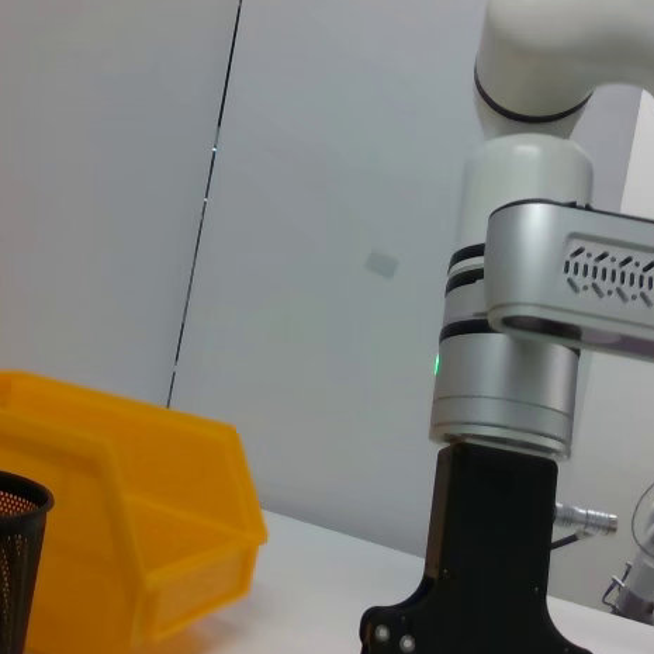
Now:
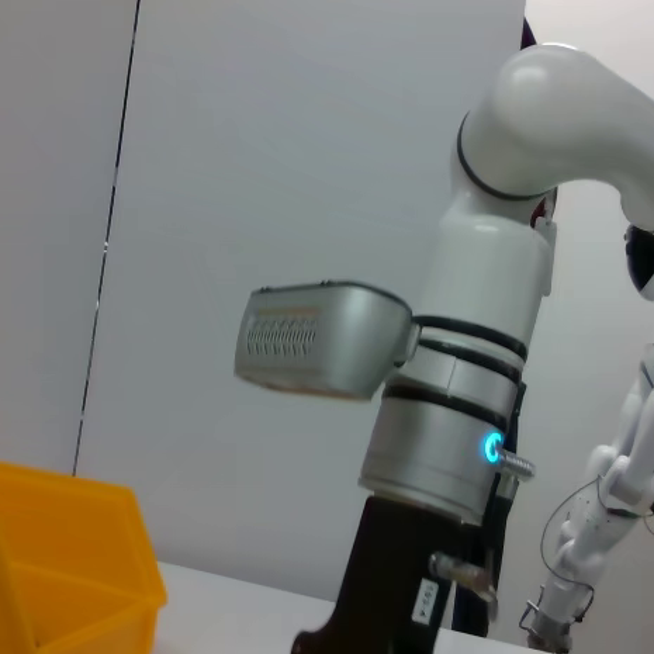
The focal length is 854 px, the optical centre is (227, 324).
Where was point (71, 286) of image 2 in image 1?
[172, 226]
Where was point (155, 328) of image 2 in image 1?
[254, 272]
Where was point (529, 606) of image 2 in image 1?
[614, 582]
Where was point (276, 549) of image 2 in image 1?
[367, 501]
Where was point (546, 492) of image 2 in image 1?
[638, 469]
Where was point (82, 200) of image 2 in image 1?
[187, 138]
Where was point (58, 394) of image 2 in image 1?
[155, 334]
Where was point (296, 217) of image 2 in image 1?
[406, 163]
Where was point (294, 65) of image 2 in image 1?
[414, 2]
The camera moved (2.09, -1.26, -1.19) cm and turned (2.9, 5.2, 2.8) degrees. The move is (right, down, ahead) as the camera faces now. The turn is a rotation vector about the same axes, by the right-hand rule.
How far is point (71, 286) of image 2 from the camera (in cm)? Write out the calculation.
Same point in image 1: (172, 226)
Lens distortion: small
Without the rotation = (172, 226) rotated by (-2.9, -5.2, -2.8) degrees = (90, 274)
Parallax in x = 90 - 71 = 19 px
Pixels from centre = 90 - 227 = -137 px
Depth = (focal length * move right - pixels from centre * move ahead) / parallax = (854 * 2.09 - (-137) * (-1.19)) / 19 = (1784.86 - 163.03) / 19 = 1621.83 / 19 = 85.4 cm
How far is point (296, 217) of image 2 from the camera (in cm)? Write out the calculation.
Same point in image 1: (406, 163)
Lens distortion: small
Without the rotation = (406, 163) rotated by (-2.9, -5.2, -2.8) degrees = (318, 203)
Parallax in x = 318 - 296 = 22 px
Pixels from centre = 318 - 227 = 91 px
Depth = (focal length * move right - pixels from centre * move ahead) / parallax = (854 * 2.09 - 91 * (-1.19)) / 22 = (1784.86 - (-108.29)) / 22 = 1893.15 / 22 = 86.1 cm
